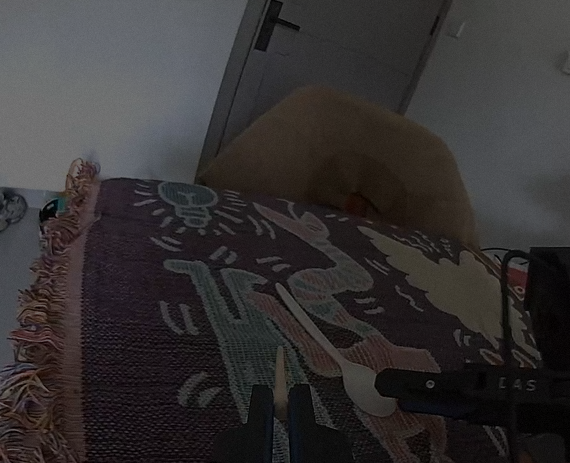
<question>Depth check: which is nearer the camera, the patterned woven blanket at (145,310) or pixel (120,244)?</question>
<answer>patterned woven blanket at (145,310)</answer>
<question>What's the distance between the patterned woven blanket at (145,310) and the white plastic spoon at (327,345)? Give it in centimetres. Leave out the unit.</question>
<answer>15.2</answer>
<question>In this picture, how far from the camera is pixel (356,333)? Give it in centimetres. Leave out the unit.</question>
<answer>35.0</answer>
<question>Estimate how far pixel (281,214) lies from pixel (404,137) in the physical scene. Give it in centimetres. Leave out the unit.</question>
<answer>41.5</answer>
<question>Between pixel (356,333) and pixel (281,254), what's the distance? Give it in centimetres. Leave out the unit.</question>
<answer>12.9</answer>
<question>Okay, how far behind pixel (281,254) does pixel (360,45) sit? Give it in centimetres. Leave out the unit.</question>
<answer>121.1</answer>
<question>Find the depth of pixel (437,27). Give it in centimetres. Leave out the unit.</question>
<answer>165.2</answer>
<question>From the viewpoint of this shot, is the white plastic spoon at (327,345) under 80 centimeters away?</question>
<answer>Yep.</answer>
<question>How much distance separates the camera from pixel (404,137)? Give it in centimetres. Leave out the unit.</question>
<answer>79.8</answer>
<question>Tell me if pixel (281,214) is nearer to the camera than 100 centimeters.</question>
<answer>Yep.</answer>
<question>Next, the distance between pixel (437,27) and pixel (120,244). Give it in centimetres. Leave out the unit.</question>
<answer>188.2</answer>
